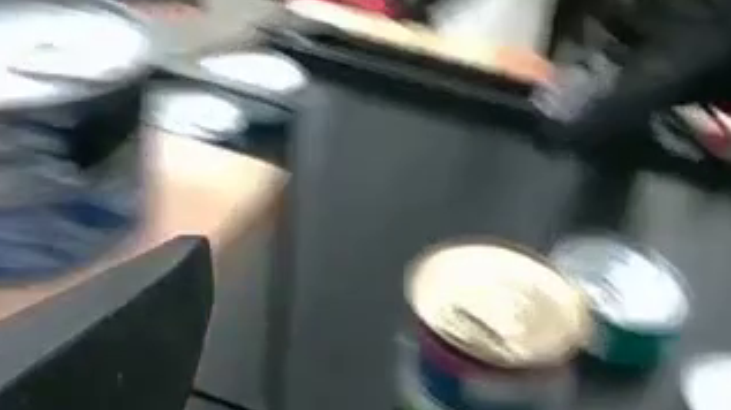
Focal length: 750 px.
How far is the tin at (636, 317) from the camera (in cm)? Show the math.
Physical span ~ 8.8 cm
Edge pixels: (604, 236), (654, 362)
Span in the image = sqrt((654 - 604)**2 + (362 - 236)**2) = 136 px
Distance = focal length * physical span / span in the image = 750 * 8.8 / 136 = 48.5 cm
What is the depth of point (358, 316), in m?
0.45
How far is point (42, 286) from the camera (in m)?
0.23
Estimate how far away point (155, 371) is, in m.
0.09
